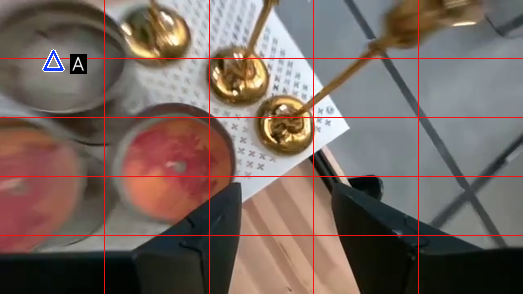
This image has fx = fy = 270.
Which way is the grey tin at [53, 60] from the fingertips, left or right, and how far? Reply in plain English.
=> 5.7 inches to the left, roughly.
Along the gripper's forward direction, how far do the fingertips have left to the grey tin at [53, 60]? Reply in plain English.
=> 3.1 inches in the pointing direction.
